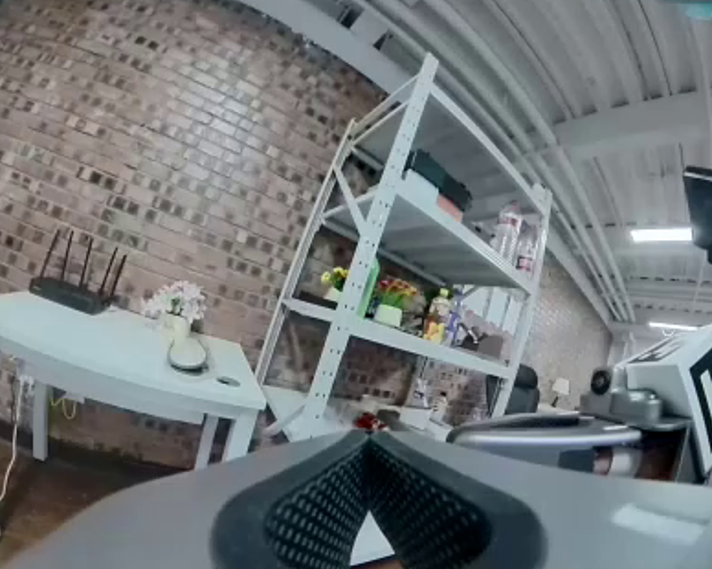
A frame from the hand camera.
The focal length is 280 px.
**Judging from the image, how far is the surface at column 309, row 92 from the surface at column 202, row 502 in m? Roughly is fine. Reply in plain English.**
Looks like 1.6 meters.

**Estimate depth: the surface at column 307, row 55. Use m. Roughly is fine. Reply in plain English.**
Looks like 1.2 meters.

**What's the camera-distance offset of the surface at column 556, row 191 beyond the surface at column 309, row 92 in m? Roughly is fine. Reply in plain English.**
Close to 0.7 meters.

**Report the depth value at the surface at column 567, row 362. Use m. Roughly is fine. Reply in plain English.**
The depth is 3.2 meters.

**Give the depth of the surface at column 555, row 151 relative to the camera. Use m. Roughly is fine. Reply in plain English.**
Around 1.6 meters.

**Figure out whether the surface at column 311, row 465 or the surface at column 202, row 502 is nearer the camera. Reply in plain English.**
Going with the surface at column 202, row 502.

